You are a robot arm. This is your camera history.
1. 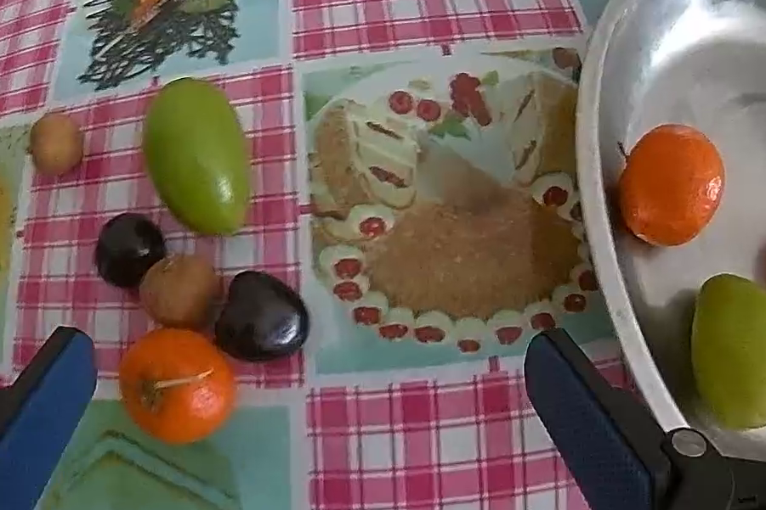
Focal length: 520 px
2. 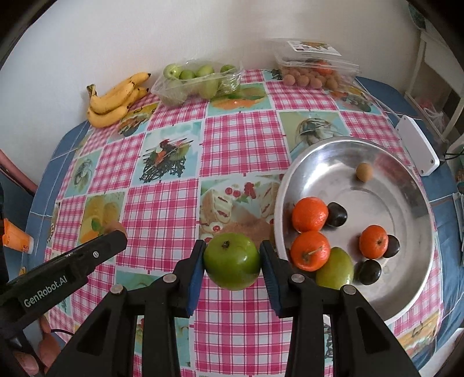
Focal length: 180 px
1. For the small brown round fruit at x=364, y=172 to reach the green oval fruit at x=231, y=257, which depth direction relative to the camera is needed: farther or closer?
Closer
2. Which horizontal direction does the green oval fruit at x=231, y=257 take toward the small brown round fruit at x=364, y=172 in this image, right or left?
Right
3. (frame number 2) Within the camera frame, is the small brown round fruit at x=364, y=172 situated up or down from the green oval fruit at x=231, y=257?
Up
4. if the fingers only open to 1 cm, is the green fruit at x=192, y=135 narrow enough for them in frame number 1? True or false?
False
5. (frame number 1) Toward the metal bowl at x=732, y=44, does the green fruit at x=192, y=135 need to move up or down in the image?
Up
